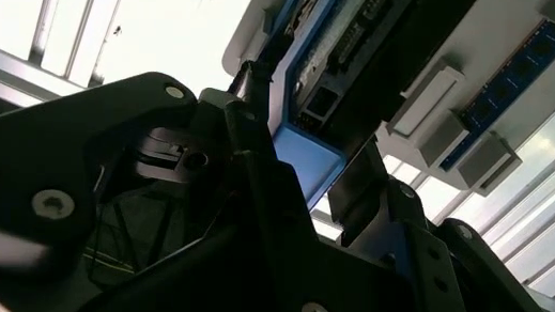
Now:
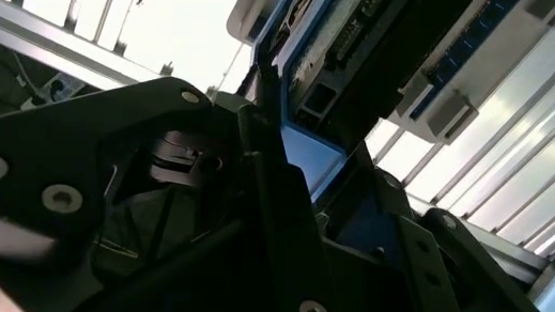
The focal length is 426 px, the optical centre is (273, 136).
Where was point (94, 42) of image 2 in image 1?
[65, 77]
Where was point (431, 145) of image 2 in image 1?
[460, 191]
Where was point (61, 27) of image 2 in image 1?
[25, 60]
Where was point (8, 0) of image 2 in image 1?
out of view
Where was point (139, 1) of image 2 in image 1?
[117, 30]
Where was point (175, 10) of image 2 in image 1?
[161, 40]
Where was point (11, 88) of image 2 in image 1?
hidden
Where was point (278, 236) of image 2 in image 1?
on the gripper
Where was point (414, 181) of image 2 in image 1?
hidden
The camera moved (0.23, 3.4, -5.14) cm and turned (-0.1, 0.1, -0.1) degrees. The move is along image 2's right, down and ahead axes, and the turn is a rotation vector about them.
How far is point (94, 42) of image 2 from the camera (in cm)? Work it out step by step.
Match in image 1: (65, 77)
Lens distortion: small
Corrected for the turn = (65, 77) rotated by (0.1, -0.1, 0.1) degrees = (64, 76)
Parallax in y = 76 - 42 = 34 px
Pixels from centre = 76 - 136 = -60 px
Depth = (focal length * move down - pixels from centre * move ahead) / parallax = (426 * 3.4 - (-60) * (-5.14)) / 34 = (1448.4 - 308.4) / 34 = 1140 / 34 = 33.5 cm
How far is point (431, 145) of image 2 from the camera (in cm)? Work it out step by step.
Match in image 1: (460, 191)
Lens distortion: small
Corrected for the turn = (460, 191) rotated by (0.1, -0.1, 0.1) degrees = (459, 191)
Parallax in y = 191 - 145 = 46 px
Pixels from centre = 191 - 136 = 55 px
Depth = (focal length * move down - pixels from centre * move ahead) / parallax = (426 * 3.4 - 55 * (-5.14)) / 46 = (1448.4 - (-282.7)) / 46 = 1731.1 / 46 = 37.6 cm
